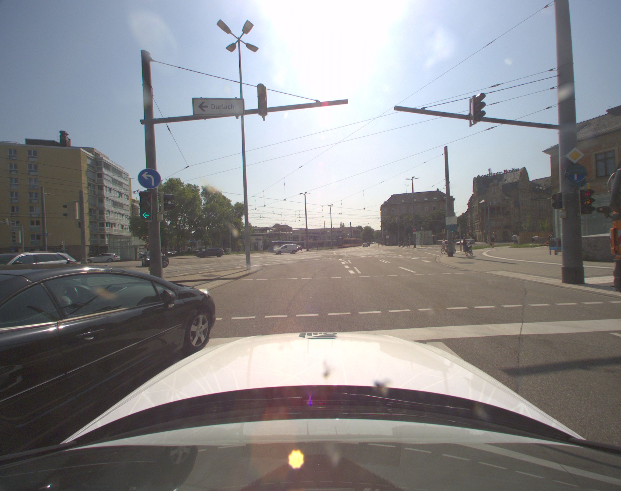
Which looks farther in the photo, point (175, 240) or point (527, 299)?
point (175, 240)

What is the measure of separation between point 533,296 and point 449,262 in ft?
37.8

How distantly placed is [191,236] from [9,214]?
109ft

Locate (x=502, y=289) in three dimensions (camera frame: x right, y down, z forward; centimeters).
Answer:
(612, 145, 759)

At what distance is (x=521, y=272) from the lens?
35.3ft

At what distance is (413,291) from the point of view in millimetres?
7355

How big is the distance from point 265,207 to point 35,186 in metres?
55.0

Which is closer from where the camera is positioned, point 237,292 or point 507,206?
point 237,292

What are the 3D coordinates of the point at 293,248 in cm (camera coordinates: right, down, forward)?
(-398, 74, 4379)

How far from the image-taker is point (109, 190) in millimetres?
54710

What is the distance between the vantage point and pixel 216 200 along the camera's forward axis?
6666 cm

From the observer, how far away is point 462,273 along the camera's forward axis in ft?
37.1

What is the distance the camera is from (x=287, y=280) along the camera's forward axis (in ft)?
33.7

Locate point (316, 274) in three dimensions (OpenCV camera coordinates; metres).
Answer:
(0.09, 1.59, 12.35)

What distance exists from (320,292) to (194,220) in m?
61.9

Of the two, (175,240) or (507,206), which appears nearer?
(175,240)

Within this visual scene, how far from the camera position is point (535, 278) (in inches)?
360

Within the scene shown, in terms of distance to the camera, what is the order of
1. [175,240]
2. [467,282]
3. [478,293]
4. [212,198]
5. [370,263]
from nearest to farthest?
[478,293], [467,282], [370,263], [175,240], [212,198]

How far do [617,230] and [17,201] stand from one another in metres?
75.0

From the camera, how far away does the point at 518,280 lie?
9104 millimetres

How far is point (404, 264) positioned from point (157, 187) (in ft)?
50.2

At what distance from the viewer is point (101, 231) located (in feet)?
170

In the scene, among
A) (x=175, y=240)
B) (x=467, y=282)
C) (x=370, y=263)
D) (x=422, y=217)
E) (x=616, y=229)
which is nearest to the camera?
(x=616, y=229)
